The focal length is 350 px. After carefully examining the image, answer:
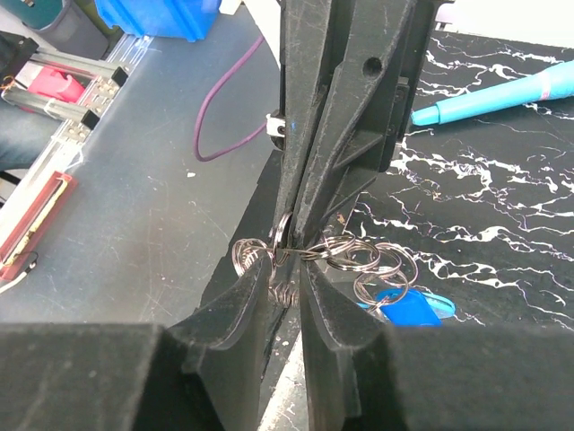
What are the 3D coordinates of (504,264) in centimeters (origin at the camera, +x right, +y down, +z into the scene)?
(26.7, 5.6, 42.9)

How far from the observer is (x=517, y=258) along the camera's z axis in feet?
1.406

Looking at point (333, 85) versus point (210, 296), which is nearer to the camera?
point (333, 85)

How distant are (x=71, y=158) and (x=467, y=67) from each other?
2.360 feet

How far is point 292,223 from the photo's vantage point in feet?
0.473

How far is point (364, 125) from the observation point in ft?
0.574

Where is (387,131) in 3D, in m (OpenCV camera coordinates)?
(0.050, -0.044, 0.178)

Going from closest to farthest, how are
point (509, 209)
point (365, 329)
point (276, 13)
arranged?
point (365, 329) < point (276, 13) < point (509, 209)

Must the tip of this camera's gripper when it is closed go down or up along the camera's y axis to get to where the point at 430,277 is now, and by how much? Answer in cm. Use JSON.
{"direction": "down", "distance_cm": 5.4}

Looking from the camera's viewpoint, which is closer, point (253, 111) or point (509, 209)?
point (509, 209)

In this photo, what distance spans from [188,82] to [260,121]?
19.0 centimetres

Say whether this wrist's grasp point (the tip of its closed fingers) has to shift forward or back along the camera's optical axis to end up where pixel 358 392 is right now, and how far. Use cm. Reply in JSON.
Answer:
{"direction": "back", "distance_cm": 10.6}

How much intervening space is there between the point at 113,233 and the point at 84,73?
1.279ft

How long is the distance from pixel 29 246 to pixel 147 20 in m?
0.485

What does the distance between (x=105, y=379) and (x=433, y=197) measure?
50.0cm

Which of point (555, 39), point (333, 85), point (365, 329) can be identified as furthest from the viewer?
point (555, 39)

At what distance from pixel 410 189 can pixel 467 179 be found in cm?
7.7

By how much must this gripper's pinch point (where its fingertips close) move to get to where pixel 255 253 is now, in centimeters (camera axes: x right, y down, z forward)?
(-1.2, -0.5, 0.1)

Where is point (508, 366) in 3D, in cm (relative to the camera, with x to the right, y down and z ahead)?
(2.0, 1.3, 3.1)

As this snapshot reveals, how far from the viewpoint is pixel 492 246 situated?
1.443 ft

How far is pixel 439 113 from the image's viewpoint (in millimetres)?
496

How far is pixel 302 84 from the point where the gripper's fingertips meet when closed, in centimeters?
7.7

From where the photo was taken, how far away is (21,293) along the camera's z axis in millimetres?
585

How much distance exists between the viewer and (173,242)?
1.807ft

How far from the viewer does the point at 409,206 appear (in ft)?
1.586

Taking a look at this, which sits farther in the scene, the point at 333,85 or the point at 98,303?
the point at 98,303

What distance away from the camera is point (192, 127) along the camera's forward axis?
62.7cm
